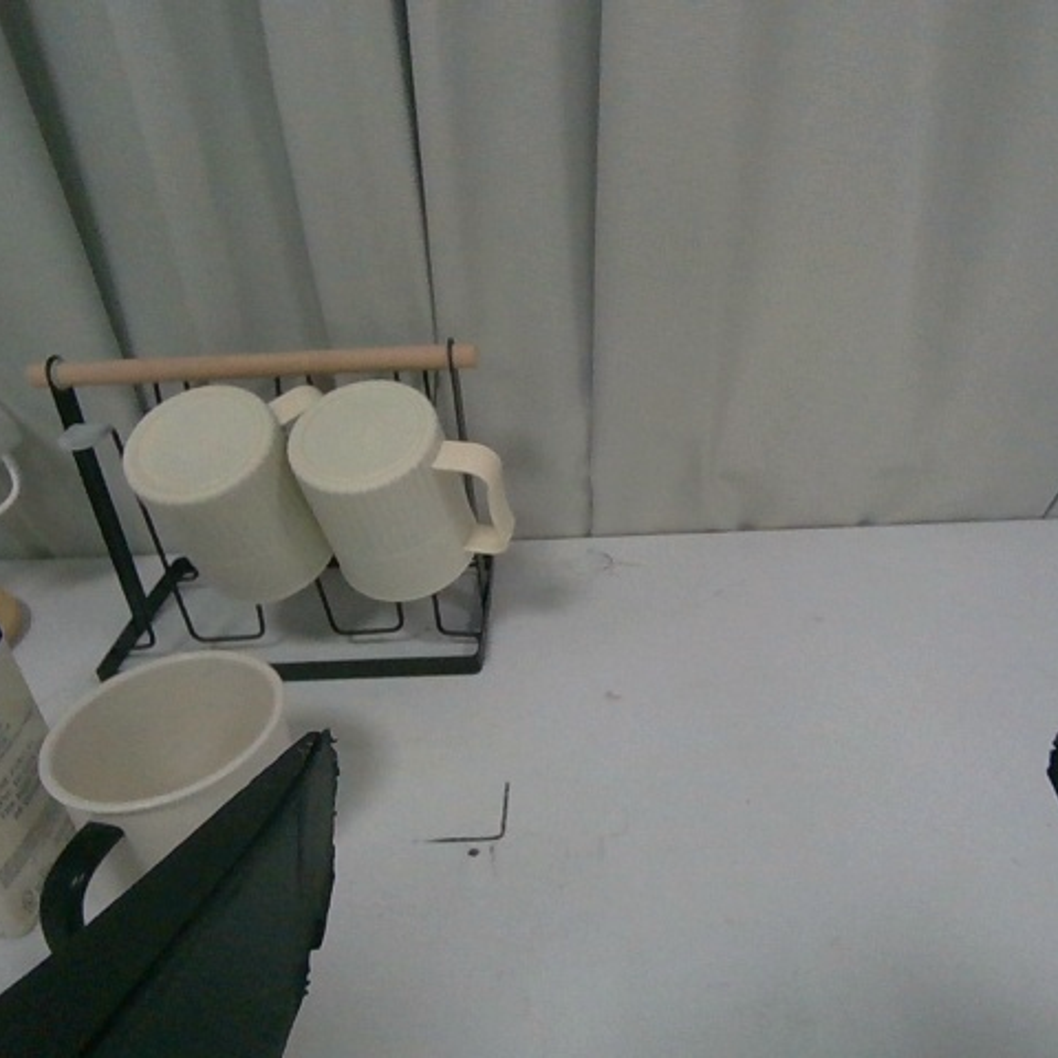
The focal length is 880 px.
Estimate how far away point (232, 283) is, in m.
0.511
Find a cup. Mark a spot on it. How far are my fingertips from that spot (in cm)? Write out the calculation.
Where the fingertips would meet: pixel (656, 737), depth ≈ 10.0 cm
Cup: pixel (157, 761), depth ≈ 40.4 cm
Ahead = object depth − fingertip depth = 40.4 − 10.0 = 30.4 cm
Right of the fingertips ≈ -20.7 cm
Down from the fingertips ≈ 8.0 cm
Straight-line distance = √(ahead² + right² + down²) = √(30.4² + (-20.7)² + 8.0²) = 37.6 cm
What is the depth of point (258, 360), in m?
0.490
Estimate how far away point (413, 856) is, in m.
0.408
